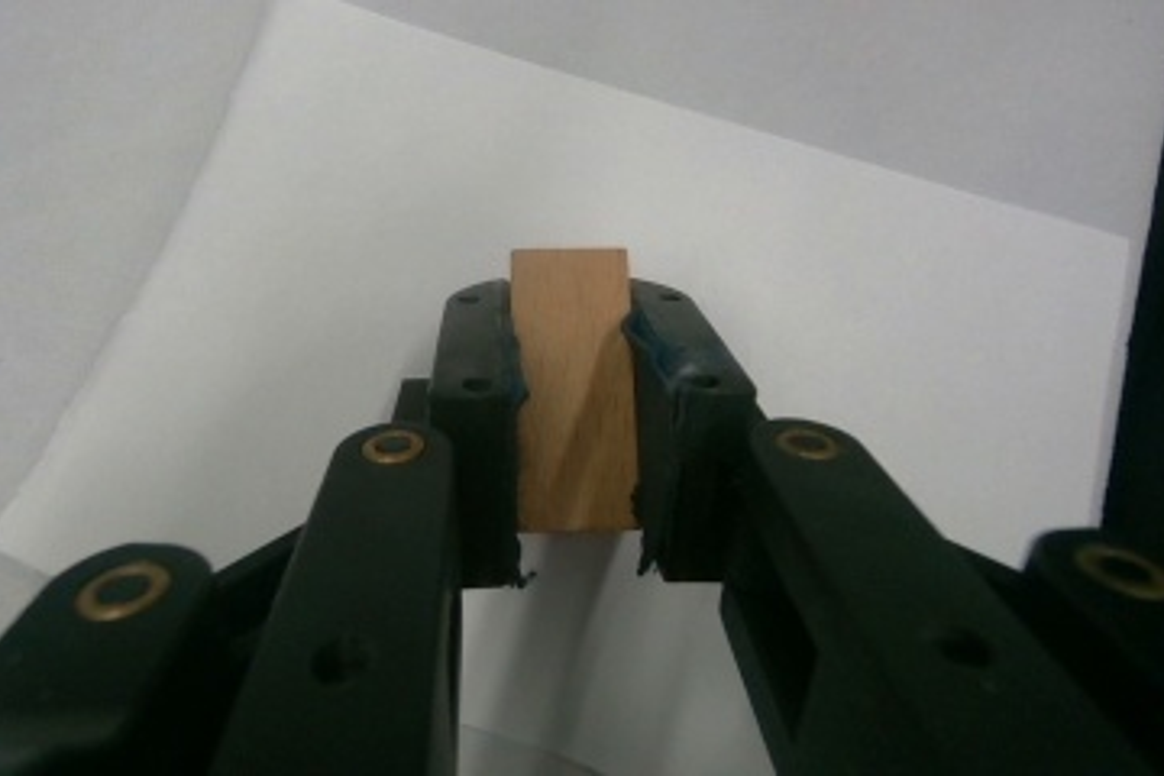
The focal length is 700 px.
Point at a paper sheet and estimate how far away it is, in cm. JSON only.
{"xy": [910, 302], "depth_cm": 11.3}
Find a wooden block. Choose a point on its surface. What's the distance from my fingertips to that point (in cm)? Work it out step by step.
Where the fingertips would meet: at (558, 358), depth ≈ 10.8 cm
Wooden block: at (570, 295), depth ≈ 9.8 cm
Ahead = object depth − fingertip depth = 9.8 − 10.8 = -1.0 cm
Right of the fingertips ≈ 0.1 cm
Down from the fingertips ≈ -0.8 cm
Distance = √(ahead² + right² + down²) = √((-1.0)² + 0.1² + (-0.8)²) = 1.3 cm
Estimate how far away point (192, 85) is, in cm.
11.8
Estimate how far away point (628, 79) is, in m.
0.12
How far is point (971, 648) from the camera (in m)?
0.05
